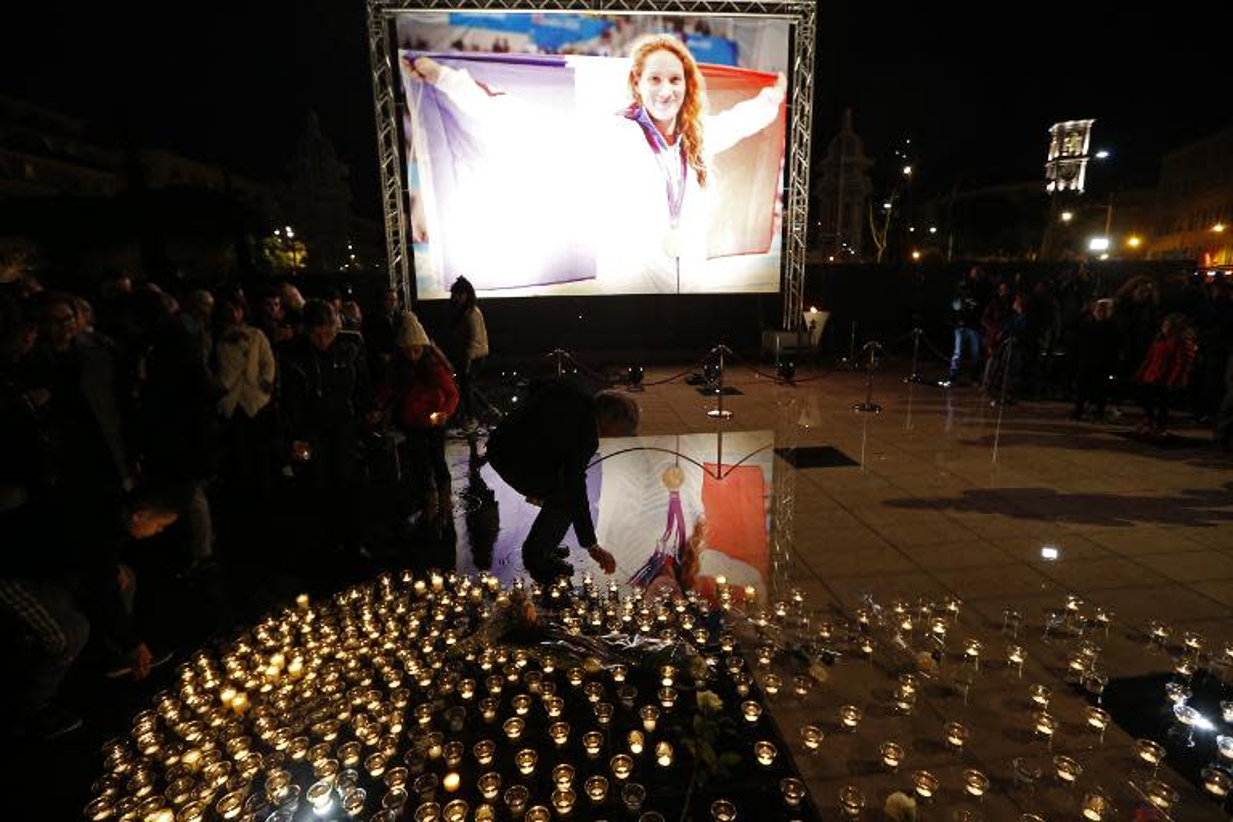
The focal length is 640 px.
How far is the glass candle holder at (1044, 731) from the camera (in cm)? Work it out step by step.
Endpoints: (1046, 711), (1047, 748)
Real span ~ 16.5 cm
Apparent span = sqrt((1047 - 1046)**2 + (748 - 711)**2) = 37 px
Distance from the camera = focal length * real span / apparent span = 640 * 16.5 / 37 = 285.4 cm
